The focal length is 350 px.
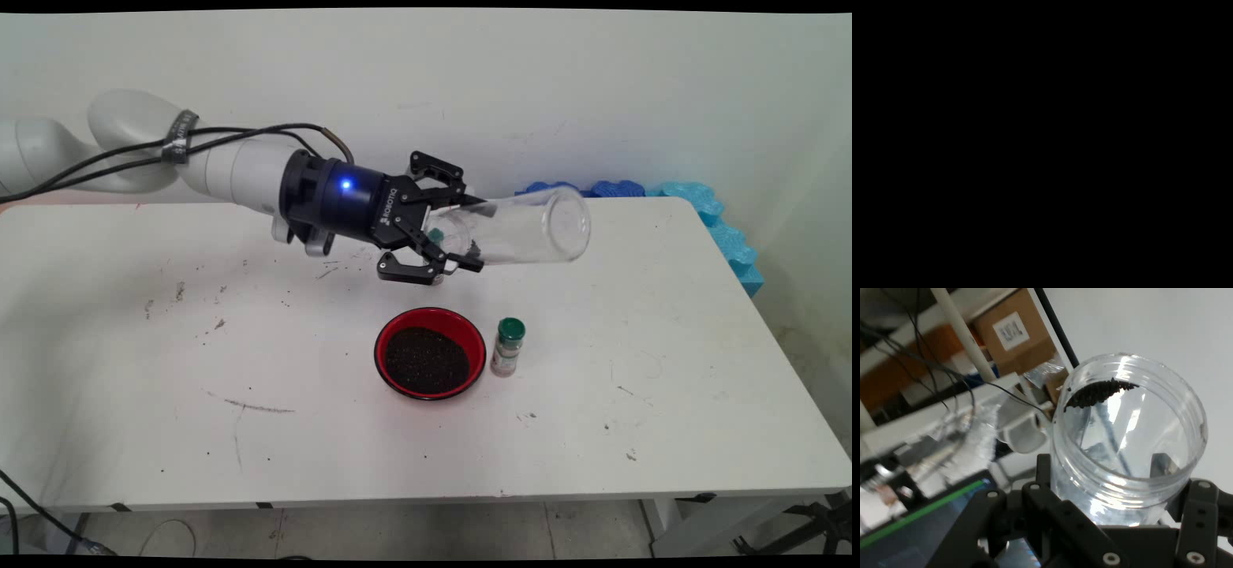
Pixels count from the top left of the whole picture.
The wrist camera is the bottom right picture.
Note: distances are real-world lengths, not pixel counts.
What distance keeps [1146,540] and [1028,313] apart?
1195mm

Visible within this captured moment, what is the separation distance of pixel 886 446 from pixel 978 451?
48.40 inches

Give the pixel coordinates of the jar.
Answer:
(1127,439)

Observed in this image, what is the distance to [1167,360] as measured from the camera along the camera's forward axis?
0.957 meters

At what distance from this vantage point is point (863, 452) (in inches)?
23.20

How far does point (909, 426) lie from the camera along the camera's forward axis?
0.664m

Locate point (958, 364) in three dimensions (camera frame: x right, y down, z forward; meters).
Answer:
(-0.297, -0.214, 1.192)

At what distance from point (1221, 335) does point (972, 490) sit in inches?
29.46

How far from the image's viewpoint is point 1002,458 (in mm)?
4003

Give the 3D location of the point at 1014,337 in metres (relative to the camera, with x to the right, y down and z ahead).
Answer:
(-0.115, -0.322, 1.259)

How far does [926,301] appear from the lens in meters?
1.264

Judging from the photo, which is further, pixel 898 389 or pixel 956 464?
pixel 956 464

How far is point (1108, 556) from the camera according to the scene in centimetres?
9.5

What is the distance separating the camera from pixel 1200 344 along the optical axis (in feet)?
3.019

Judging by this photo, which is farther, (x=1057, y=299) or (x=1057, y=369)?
(x=1057, y=369)

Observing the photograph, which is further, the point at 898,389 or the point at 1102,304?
the point at 898,389

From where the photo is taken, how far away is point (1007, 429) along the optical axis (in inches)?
93.39

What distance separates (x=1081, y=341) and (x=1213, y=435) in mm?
451
